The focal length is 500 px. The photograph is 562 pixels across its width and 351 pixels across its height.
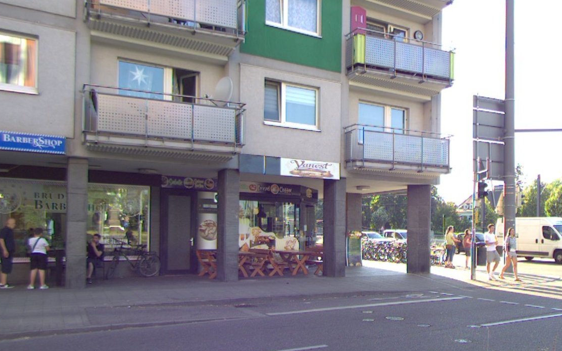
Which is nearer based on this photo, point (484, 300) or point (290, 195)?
point (484, 300)

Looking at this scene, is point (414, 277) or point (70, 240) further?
point (414, 277)

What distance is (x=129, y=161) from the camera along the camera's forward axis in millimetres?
14264

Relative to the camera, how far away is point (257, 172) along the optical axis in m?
16.1

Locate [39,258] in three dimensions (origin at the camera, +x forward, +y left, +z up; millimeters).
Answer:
(12773, 5758, -1973)

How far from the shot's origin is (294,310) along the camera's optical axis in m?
9.65

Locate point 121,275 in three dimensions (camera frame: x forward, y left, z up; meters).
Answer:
(15.34, 4.68, -2.88)

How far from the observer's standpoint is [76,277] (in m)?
12.7

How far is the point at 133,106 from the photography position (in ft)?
41.5

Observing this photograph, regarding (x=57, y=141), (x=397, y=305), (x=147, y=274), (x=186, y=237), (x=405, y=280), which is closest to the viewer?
(x=397, y=305)

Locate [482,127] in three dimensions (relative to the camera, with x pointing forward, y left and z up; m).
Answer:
(19.56, -8.20, 1.89)

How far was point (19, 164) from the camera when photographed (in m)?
14.8

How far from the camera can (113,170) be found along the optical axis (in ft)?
51.9

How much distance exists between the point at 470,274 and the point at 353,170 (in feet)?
16.9

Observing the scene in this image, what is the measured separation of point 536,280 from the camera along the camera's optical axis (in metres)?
14.5

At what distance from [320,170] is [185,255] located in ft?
16.9

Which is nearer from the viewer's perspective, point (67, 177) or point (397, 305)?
point (397, 305)

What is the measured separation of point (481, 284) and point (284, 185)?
7.82 m

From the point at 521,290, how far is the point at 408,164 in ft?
17.8

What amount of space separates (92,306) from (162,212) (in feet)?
21.8

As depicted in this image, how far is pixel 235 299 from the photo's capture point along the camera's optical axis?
37.0 feet

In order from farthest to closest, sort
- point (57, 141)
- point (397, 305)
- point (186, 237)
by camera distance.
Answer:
1. point (186, 237)
2. point (57, 141)
3. point (397, 305)

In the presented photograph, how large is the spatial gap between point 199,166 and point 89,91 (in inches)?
134
